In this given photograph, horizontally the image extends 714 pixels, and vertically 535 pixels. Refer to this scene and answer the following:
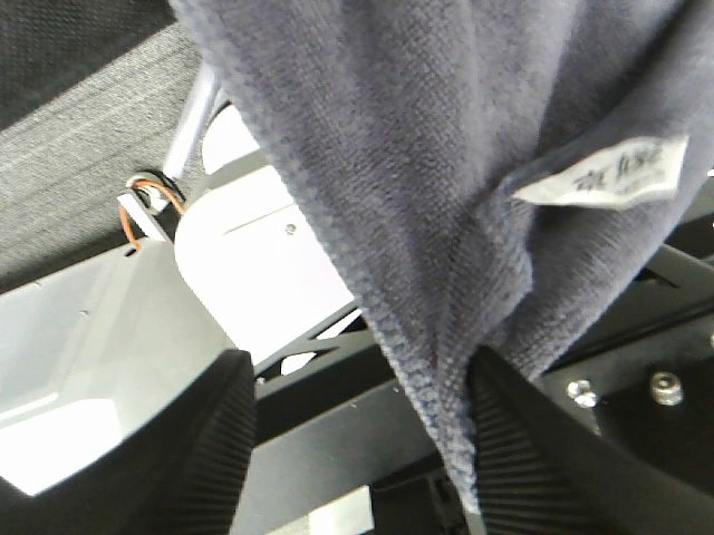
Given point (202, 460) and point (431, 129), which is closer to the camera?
point (202, 460)

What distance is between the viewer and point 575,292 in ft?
0.394

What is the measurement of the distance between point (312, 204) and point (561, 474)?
58 mm

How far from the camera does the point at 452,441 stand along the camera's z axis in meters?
0.113

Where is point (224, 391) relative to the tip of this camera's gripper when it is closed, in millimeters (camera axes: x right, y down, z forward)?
(-22, -6, -26)

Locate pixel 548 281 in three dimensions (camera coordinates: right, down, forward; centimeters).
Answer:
(4.3, 0.9, 12.2)

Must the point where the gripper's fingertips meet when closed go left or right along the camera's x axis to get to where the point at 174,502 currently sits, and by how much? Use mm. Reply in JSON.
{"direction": "left", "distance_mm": 23}

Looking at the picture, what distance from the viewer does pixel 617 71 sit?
0.132m

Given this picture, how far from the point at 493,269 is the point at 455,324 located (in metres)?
0.014

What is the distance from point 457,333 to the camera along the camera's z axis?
0.115m

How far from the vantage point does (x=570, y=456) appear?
77 millimetres

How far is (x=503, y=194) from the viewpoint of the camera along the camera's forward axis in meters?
0.123

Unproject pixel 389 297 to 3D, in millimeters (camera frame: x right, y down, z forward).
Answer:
(7, 11, 111)

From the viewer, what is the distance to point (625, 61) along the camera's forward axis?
0.433 feet

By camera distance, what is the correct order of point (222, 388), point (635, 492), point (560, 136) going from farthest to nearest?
1. point (560, 136)
2. point (222, 388)
3. point (635, 492)

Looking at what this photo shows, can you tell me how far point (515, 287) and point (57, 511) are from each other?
0.090 metres

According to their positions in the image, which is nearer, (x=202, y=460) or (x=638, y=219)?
(x=202, y=460)

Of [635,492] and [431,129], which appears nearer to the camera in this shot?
[635,492]

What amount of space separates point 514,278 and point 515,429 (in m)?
0.038

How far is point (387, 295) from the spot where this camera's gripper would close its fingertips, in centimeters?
2.4

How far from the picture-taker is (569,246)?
0.124 m

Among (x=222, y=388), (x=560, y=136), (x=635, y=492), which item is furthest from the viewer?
(x=560, y=136)

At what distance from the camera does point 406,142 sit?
0.374 feet

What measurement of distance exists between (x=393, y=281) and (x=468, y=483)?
4.3 centimetres

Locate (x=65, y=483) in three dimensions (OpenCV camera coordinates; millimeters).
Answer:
(-36, 30, 69)
